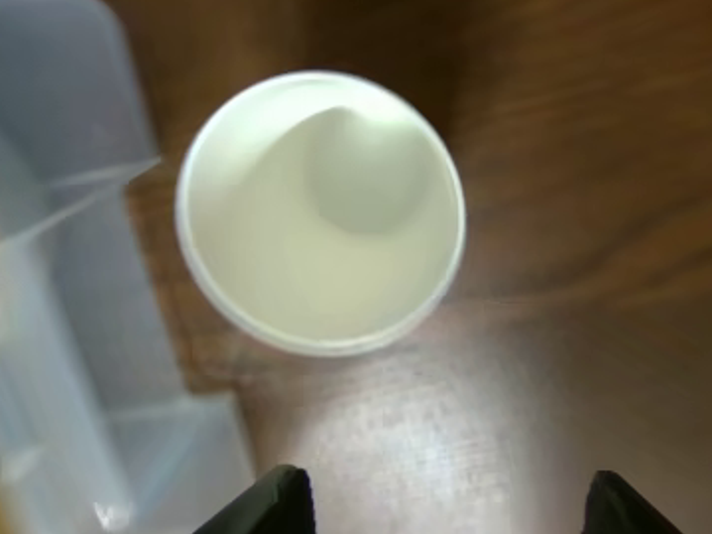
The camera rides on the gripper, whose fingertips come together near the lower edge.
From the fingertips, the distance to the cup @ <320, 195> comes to 0.172m.
